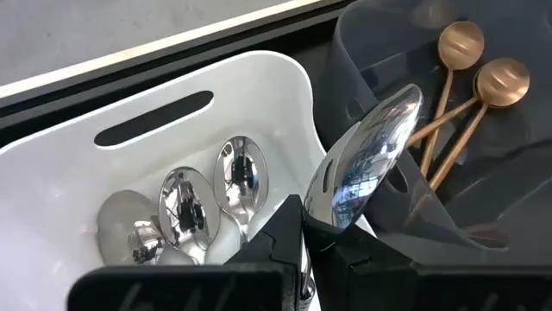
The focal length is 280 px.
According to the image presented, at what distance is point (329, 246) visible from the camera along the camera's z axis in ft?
0.229

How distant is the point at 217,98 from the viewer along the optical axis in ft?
0.421

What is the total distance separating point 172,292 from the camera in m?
0.035

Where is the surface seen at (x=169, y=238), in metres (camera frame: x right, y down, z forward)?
(-0.056, 0.041, 0.142)

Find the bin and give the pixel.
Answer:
(155,130)

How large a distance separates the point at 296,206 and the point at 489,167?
209 mm

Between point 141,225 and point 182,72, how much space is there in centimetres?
10.3

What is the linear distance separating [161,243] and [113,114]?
0.235ft

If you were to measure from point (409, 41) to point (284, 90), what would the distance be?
0.502 feet

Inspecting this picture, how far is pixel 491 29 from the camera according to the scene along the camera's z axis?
0.229m

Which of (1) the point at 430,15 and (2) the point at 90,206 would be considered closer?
(2) the point at 90,206

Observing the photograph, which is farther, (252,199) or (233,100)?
(252,199)

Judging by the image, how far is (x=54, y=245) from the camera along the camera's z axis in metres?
0.127

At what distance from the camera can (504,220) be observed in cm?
21.1

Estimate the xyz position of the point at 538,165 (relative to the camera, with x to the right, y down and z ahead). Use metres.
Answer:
(0.219, 0.006, 0.232)

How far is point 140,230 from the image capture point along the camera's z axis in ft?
0.474

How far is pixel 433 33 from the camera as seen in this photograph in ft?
0.763

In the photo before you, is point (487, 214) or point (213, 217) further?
point (487, 214)

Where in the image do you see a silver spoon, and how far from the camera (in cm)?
(366,160), 7.3 cm
